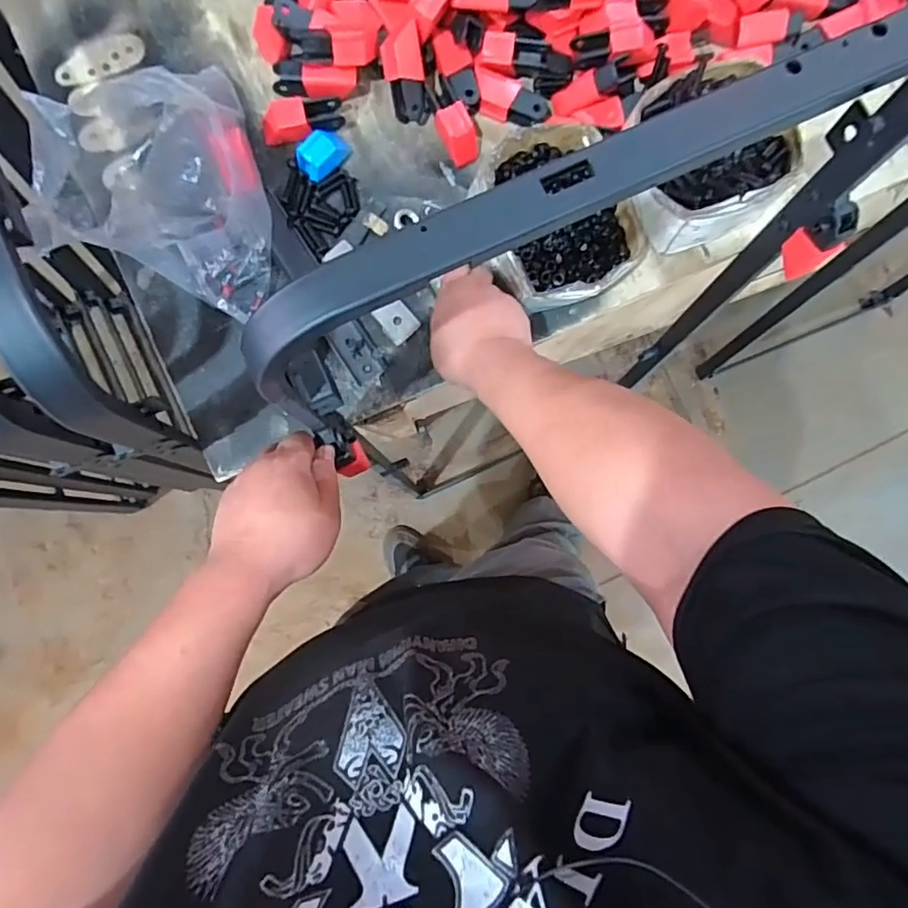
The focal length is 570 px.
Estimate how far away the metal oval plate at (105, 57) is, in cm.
59.5
